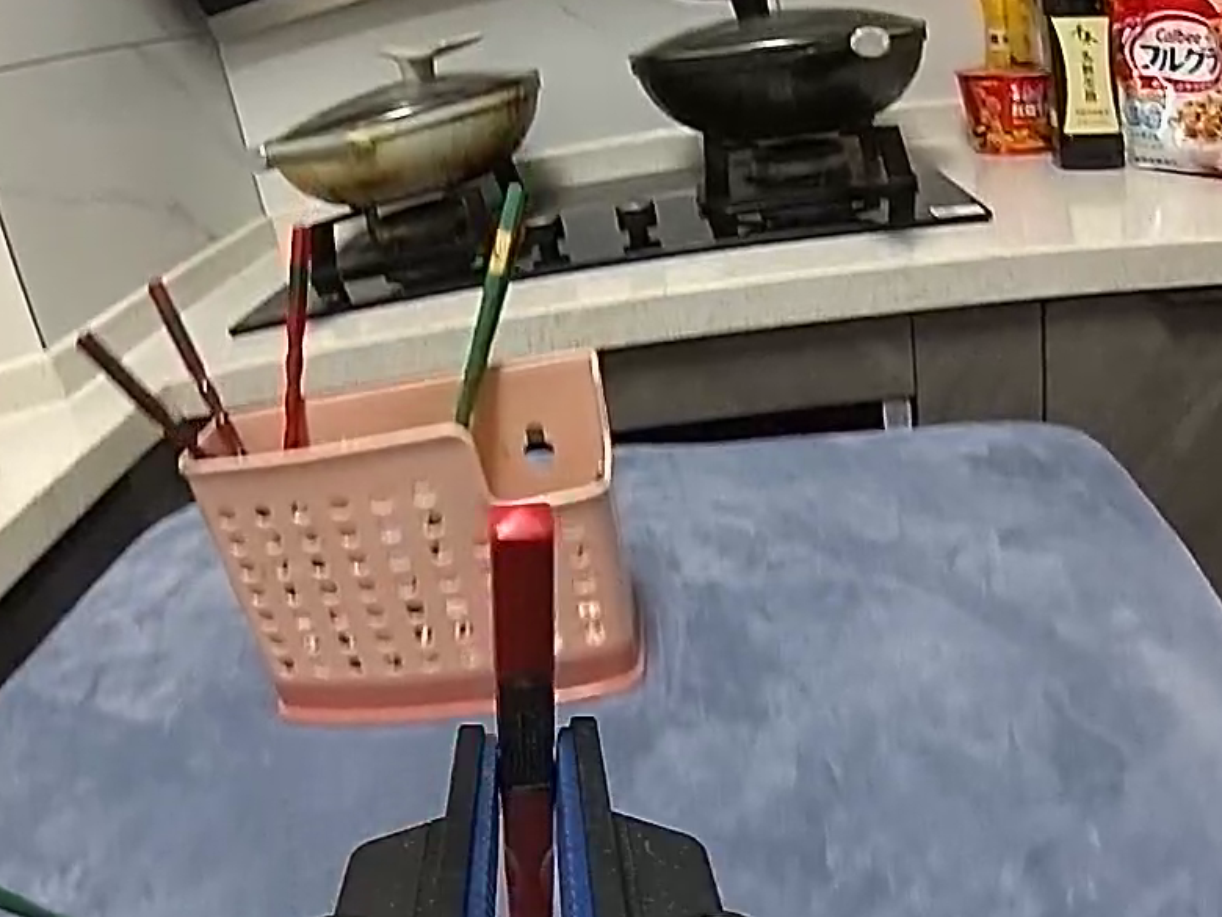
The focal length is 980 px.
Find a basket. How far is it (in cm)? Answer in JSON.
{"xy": [354, 543], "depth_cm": 41.3}
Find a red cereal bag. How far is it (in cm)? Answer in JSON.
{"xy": [1191, 61], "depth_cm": 79.3}
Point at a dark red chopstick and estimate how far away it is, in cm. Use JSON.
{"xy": [224, 430], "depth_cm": 44.8}
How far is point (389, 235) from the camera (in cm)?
106.9
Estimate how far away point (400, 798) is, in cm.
40.9
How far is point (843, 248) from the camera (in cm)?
78.5
